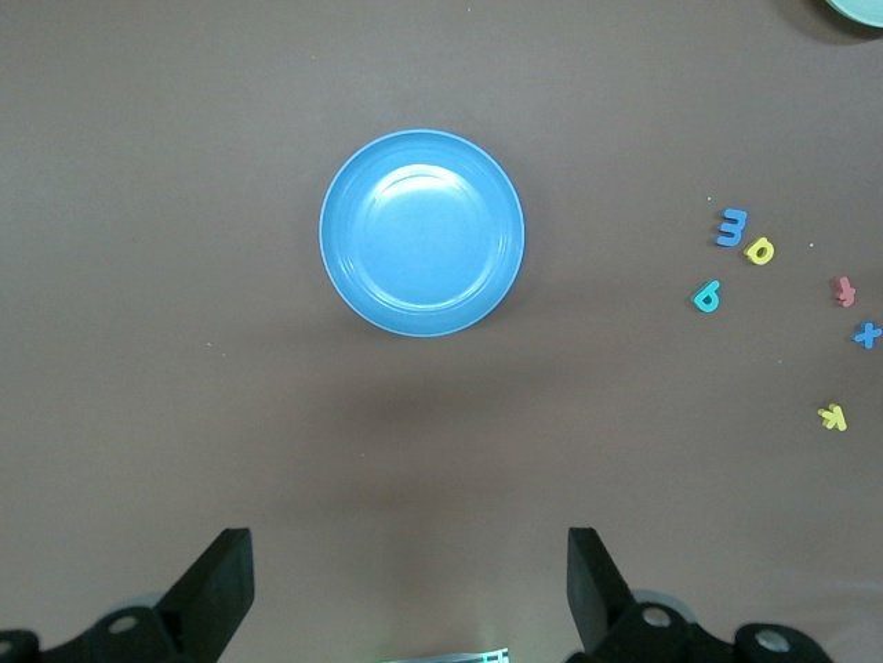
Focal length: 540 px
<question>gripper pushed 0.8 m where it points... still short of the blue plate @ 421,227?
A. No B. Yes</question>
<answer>A</answer>
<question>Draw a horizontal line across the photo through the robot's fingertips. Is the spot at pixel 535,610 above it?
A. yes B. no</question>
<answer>B</answer>
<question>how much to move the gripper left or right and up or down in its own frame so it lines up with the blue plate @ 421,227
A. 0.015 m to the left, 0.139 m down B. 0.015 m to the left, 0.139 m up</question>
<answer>B</answer>
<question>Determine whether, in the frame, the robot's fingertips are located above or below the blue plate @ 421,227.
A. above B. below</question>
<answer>B</answer>
